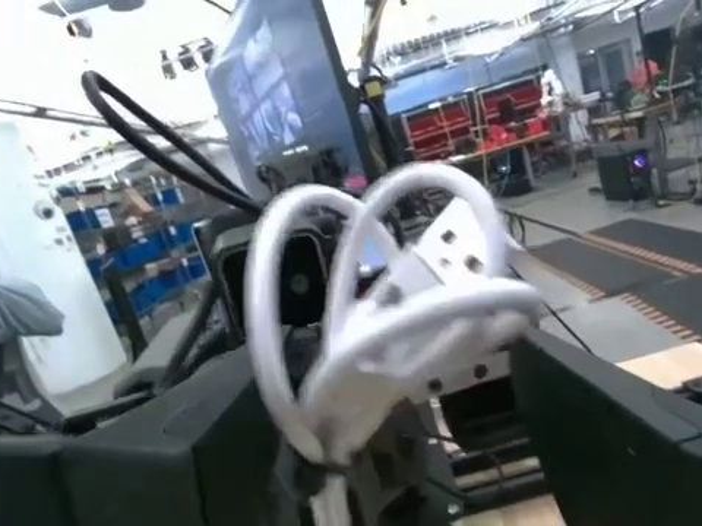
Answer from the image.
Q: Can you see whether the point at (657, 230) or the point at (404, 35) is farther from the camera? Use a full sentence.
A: In this photo, of the point at (657, 230) and the point at (404, 35), the more distant one is the point at (404, 35).
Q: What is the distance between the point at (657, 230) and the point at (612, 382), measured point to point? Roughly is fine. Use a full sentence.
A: The Euclidean distance from the point at (657, 230) to the point at (612, 382) measures 4.0 m.
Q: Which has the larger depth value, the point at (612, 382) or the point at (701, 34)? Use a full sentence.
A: Of the two, the point at (612, 382) and the point at (701, 34), the farther is the point at (701, 34).
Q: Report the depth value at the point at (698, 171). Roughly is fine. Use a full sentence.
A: The point at (698, 171) has a depth from the camera of 3.7 m.
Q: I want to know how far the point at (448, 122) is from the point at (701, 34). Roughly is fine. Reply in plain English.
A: Straight-line distance, the point at (448, 122) to the point at (701, 34): 2.1 m.
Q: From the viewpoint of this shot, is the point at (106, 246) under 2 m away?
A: No.
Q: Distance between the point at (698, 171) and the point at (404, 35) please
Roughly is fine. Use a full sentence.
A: The segment joining the point at (698, 171) and the point at (404, 35) has a length of 2.8 m.
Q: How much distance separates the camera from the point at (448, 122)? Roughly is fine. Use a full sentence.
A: Relative to the camera, the point at (448, 122) sits at a depth of 4.6 m.
